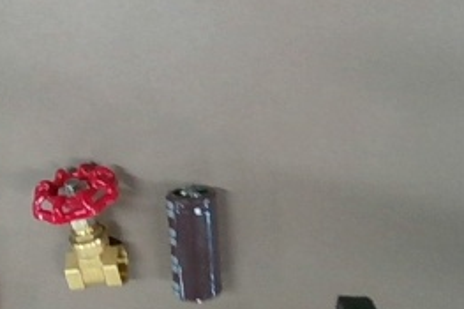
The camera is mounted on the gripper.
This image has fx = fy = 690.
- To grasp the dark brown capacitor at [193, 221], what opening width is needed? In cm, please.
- Approx. 2.7 centimeters
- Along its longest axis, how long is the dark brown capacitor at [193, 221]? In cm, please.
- Approx. 6.6 centimeters
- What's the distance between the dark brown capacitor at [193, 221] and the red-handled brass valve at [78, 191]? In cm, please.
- Approx. 6.8 centimeters
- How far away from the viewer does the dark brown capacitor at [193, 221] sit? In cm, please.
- Approx. 39.2 centimeters
